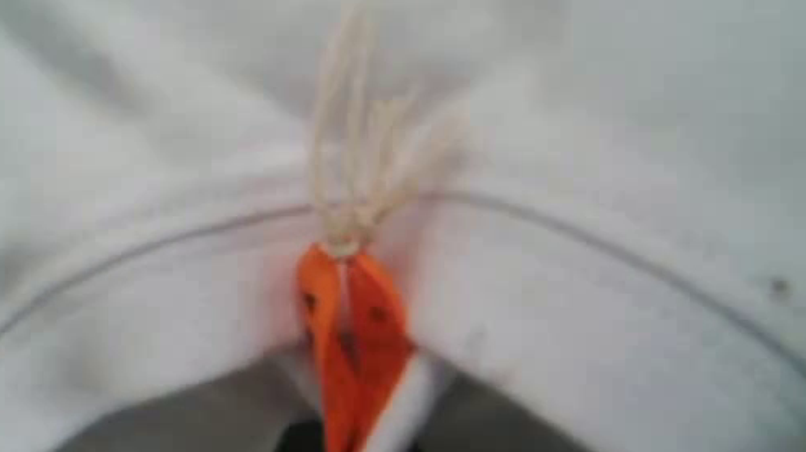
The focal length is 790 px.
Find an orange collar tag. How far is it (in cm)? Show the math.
Location: (357, 372)
Opposite edges: (317, 375), (406, 361)
Span in the image = sqrt((406 - 317)^2 + (375 - 361)^2) = 90 px
Real span: about 1.2 cm
Depth = focal length * real span / span in the image = 790 * 1.2 / 90 = 10.5 cm
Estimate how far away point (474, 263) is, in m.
0.112
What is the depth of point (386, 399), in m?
0.108
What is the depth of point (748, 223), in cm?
10.8
